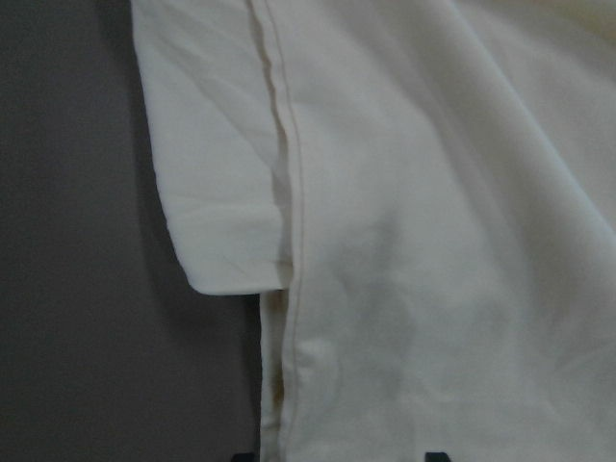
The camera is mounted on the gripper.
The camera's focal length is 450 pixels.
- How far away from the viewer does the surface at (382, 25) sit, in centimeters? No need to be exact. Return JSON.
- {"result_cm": 16}
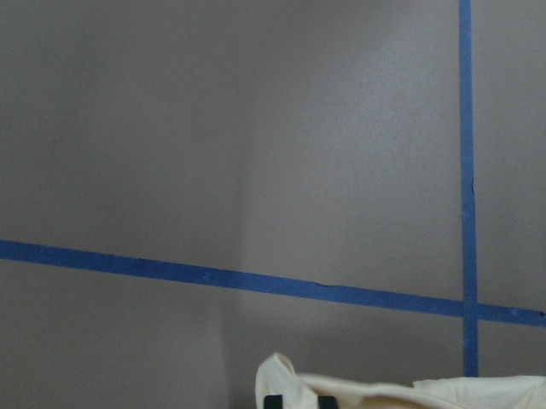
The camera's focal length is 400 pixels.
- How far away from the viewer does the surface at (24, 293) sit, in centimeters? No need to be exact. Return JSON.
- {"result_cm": 21}
